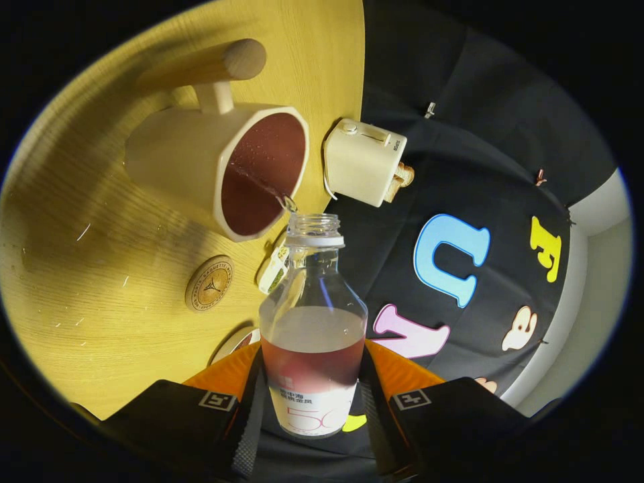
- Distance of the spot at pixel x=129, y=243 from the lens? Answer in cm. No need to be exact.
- 13 centimetres
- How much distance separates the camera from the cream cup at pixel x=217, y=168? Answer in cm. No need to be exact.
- 7 centimetres
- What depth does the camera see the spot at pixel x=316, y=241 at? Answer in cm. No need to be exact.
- 10 centimetres
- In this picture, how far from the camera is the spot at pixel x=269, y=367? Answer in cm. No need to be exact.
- 10 centimetres
